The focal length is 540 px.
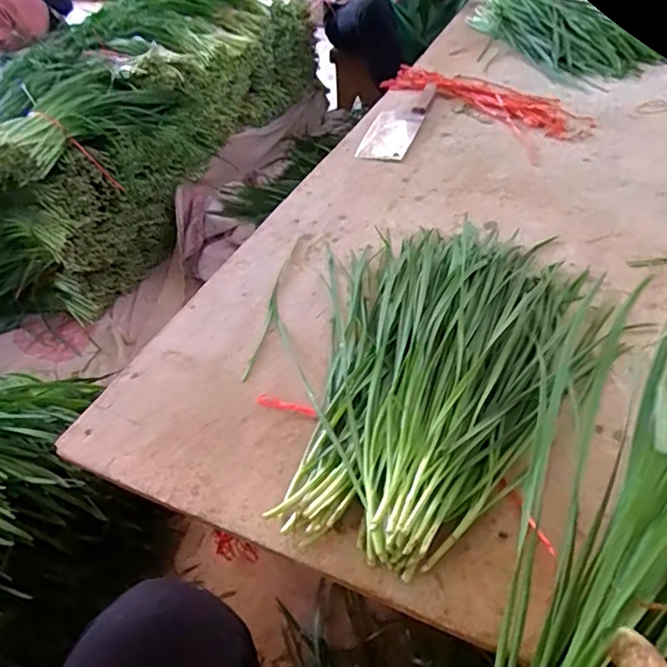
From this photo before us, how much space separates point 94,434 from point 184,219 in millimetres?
934

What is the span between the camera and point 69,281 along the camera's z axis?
47.40 inches

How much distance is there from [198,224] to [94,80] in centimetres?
37.6

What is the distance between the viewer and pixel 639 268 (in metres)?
0.666

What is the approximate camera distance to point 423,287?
23.88 inches

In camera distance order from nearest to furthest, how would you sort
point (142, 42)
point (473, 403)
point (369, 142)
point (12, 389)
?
point (473, 403) → point (12, 389) → point (369, 142) → point (142, 42)

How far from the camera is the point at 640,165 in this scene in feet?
2.726

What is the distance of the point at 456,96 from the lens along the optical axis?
40.54 inches

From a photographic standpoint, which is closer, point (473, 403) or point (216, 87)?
point (473, 403)

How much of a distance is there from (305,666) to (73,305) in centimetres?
95.0

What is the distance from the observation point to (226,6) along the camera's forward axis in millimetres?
1393

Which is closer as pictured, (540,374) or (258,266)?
(540,374)

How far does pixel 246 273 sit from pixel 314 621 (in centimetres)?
49.6

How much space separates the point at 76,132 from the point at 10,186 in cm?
17.3

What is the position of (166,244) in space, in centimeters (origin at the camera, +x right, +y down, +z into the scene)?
(-43.1, -23.1, 138.4)

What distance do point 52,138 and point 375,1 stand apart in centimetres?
90.1

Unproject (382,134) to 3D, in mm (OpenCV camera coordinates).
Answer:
(88, -356, 959)

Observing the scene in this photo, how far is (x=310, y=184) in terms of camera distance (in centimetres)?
85.8

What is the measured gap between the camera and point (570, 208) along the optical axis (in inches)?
30.08

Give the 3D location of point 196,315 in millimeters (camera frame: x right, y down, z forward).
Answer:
(-169, -22, 661)

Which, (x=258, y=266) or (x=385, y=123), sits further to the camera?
(x=385, y=123)

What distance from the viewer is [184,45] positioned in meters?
1.274

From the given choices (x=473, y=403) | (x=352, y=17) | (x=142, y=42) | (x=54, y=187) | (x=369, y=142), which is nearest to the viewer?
(x=473, y=403)
